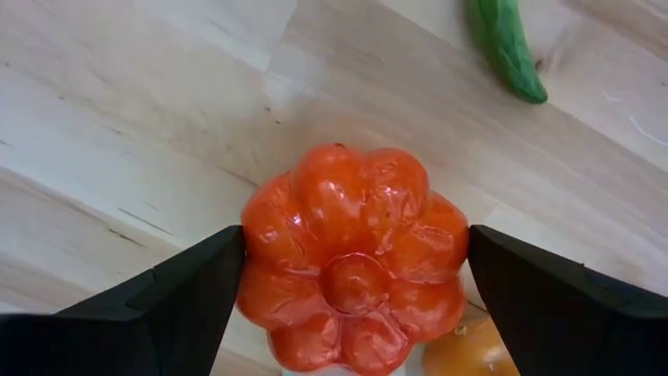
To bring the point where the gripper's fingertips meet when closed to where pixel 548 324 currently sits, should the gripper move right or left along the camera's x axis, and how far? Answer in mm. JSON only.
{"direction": "right", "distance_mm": 37}

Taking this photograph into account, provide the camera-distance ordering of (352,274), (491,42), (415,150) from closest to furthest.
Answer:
(352,274) → (491,42) → (415,150)

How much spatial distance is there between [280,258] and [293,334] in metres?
0.02

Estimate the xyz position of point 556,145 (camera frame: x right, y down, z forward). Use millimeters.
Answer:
(93, -16, 140)

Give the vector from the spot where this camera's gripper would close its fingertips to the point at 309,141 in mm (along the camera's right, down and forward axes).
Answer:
(-20, -37, 33)

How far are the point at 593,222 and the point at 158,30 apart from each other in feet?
0.66

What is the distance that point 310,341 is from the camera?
0.10 meters

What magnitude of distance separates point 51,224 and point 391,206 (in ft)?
0.53

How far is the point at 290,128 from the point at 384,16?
0.06m

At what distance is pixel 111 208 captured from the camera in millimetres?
154

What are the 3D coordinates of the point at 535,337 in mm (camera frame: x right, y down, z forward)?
(47, 35, 78)

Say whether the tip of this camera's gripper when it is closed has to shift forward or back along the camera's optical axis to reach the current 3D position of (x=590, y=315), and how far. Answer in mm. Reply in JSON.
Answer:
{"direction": "back", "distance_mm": 45}

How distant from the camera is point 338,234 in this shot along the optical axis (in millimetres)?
95

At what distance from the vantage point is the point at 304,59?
0.13 metres

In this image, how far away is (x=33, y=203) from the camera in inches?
6.07

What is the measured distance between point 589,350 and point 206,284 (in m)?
0.08

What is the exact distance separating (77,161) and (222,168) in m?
0.06

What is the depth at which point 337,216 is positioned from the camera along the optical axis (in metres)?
0.10

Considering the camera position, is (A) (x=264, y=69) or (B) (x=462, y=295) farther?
(A) (x=264, y=69)

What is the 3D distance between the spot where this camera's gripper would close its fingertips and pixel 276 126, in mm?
63

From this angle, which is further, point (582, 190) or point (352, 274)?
point (582, 190)

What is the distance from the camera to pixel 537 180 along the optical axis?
5.68 inches

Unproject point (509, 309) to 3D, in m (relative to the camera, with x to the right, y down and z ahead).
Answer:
(0.046, 0.032, 0.087)

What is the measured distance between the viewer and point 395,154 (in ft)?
0.35

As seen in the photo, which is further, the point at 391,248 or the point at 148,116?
the point at 148,116

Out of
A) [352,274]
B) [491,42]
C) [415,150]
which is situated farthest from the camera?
[415,150]

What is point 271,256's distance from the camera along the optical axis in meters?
0.10
